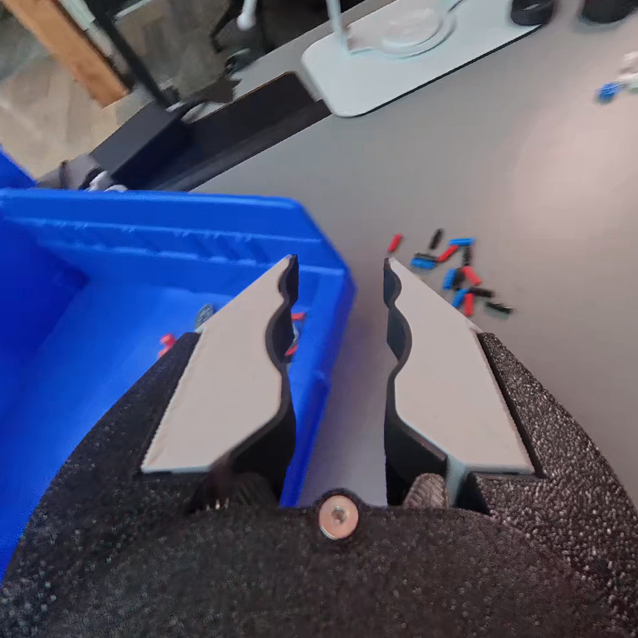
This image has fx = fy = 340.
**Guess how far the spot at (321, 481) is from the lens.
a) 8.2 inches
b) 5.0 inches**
a) 8.2 inches

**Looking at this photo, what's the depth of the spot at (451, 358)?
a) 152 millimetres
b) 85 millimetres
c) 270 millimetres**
b) 85 millimetres

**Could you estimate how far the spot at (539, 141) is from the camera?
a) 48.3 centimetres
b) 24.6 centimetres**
b) 24.6 centimetres

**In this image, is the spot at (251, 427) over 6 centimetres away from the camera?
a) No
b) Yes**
b) Yes

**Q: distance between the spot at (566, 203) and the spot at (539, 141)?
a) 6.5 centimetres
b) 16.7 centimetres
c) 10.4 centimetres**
a) 6.5 centimetres

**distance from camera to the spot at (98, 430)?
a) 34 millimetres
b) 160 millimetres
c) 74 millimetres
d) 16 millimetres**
c) 74 millimetres

